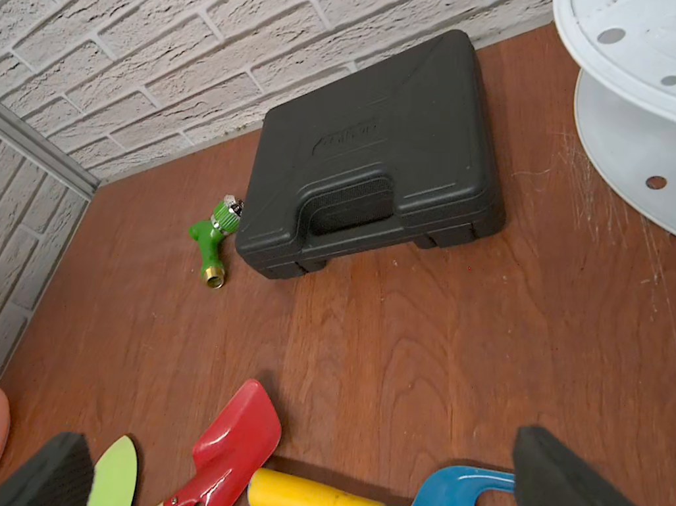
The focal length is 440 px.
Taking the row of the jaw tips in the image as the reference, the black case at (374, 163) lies above it.
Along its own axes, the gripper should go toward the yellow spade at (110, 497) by 192 mm left and 341 mm down.
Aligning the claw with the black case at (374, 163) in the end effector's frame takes 54 mm right and 46 mm down.
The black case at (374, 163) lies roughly 290 mm from the fingertips.
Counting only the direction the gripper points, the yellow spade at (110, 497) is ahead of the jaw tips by 203 mm.
